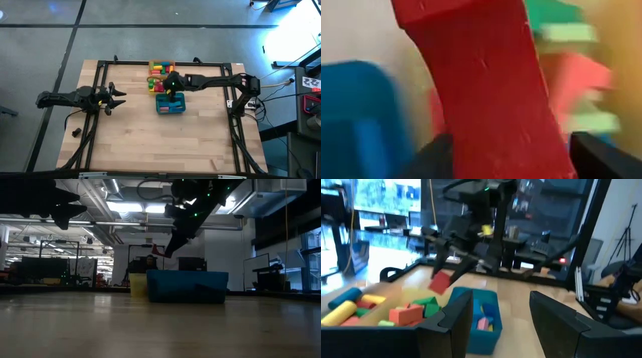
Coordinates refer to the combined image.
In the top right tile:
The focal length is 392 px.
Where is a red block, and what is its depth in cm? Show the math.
Position in the image: (490, 91)
Endpoints: (442, 111), (545, 81)
Apparent span = √((545 − 442)² + (111 − 81)²) = 107 px
True span ≈ 2.6 cm
Depth = focal length × true span ÷ apparent span = 392 × 2.6 ÷ 107 = 9.5 cm
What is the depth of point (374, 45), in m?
0.245
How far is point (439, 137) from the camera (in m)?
0.101
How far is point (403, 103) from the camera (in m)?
0.180
